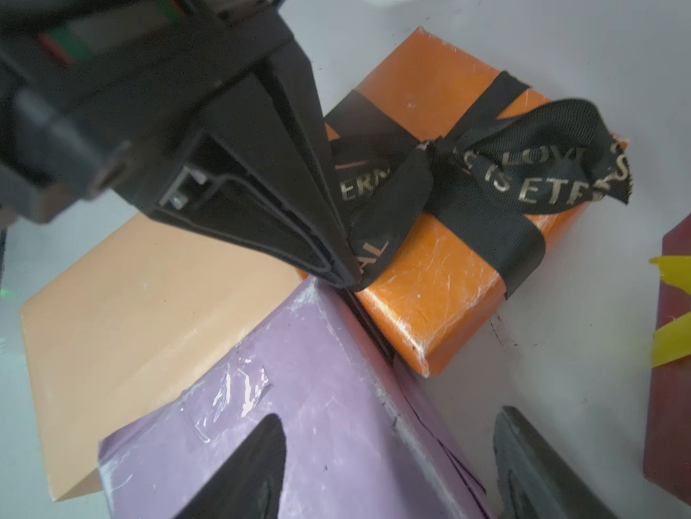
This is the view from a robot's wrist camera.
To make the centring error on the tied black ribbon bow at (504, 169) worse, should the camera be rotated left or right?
left
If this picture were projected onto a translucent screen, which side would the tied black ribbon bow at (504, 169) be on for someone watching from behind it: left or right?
left
